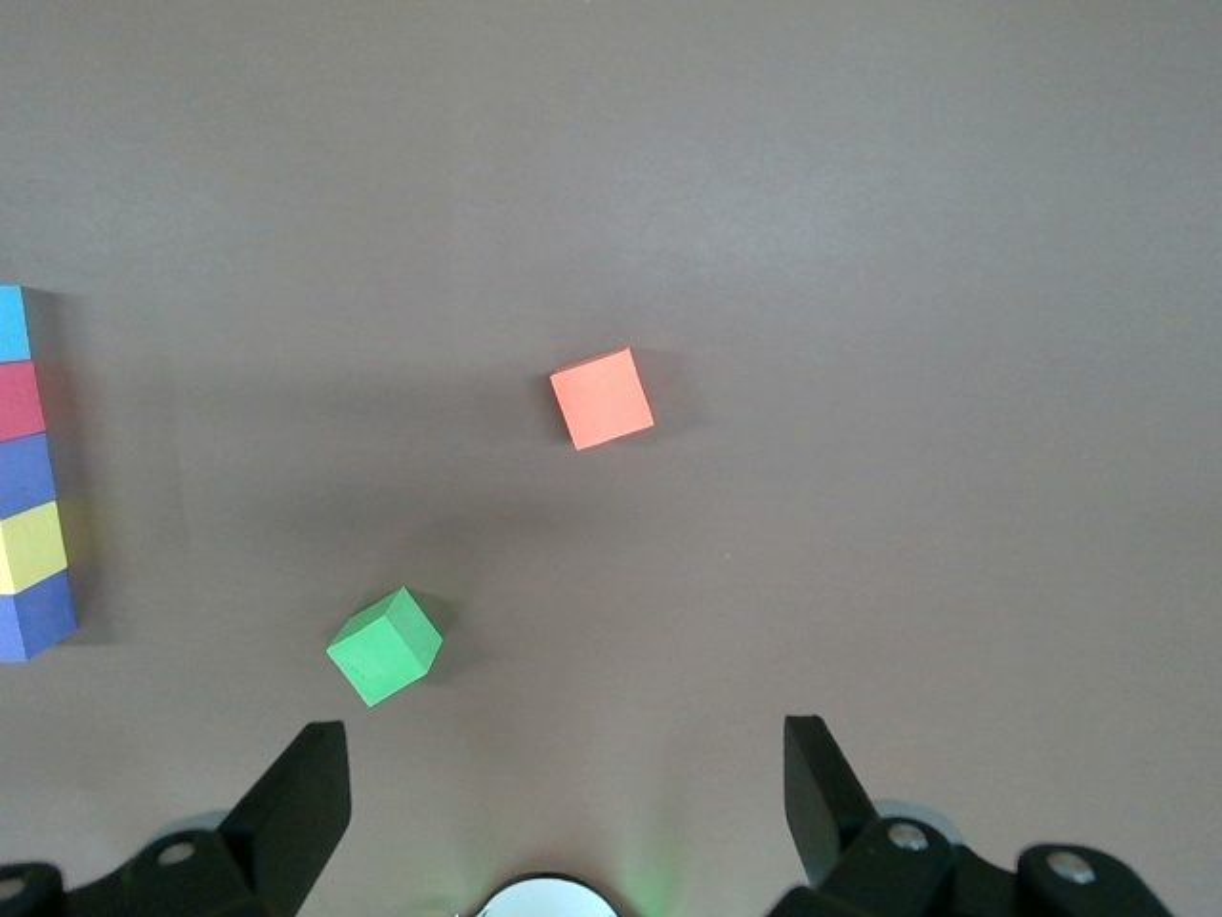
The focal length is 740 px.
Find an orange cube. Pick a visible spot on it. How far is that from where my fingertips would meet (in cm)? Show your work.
Where the fingertips would meet: pixel (566, 730), depth: about 16.4 cm
Orange cube: pixel (600, 392), depth: about 55.2 cm
Ahead = object depth - fingertip depth = 55.2 - 16.4 = 38.8 cm
Right of the fingertips: about 0.0 cm
Down from the fingertips: about -11.1 cm
Straight-line distance = sqrt(ahead^2 + right^2 + down^2) = sqrt(38.8^2 + 0.0^2 + (-11.1)^2) = 40.4 cm
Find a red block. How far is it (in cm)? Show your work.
Pixel: (20, 386)
Edges: (22, 362), (22, 436)
Apparent size = 436 - 362 = 74 px
True size: about 6.0 cm
Distance = focal length * true size / apparent size = 740 * 6.0 / 74 = 60.0 cm
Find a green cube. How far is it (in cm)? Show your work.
Pixel: (384, 650)
Edges: (346, 674), (429, 619)
Apparent size = sqrt((429 - 346)^2 + (674 - 619)^2) = 100 px
True size: about 8.0 cm
Distance = focal length * true size / apparent size = 740 * 8.0 / 100 = 59.2 cm
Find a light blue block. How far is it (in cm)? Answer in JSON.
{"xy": [14, 335], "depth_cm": 58.6}
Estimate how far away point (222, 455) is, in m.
0.623
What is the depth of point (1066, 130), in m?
0.562
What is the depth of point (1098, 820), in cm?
70.2
